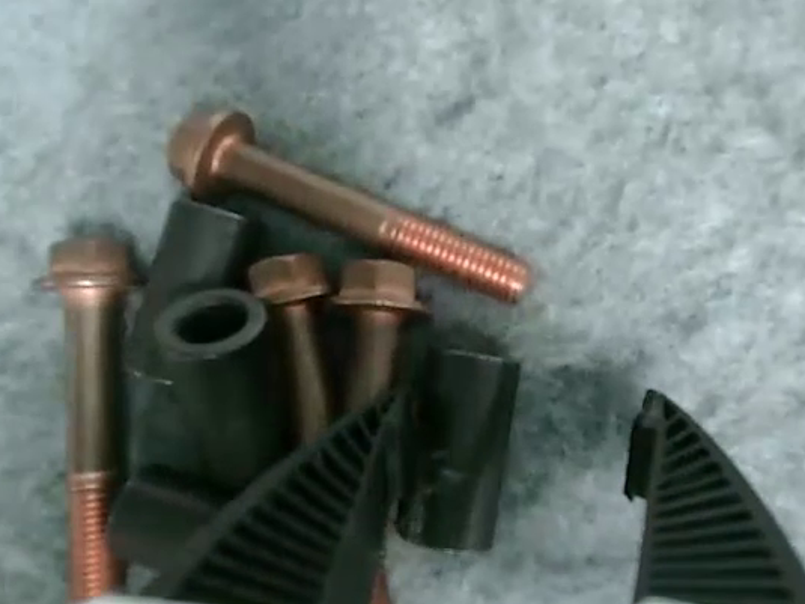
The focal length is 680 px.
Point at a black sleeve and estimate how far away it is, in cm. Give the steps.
Location: (467, 449)
Opposite edges: (442, 548), (471, 353)
Apparent span = √((471 − 442)² + (548 − 353)²) = 197 px
Real span ≈ 3.5 cm
Distance from the camera = focal length × real span / apparent span = 680 × 3.5 / 197 = 12.1 cm
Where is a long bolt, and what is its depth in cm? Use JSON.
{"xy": [343, 216], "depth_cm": 12.8}
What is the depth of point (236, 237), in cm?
12.7
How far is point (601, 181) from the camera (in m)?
0.13
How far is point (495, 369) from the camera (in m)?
0.12
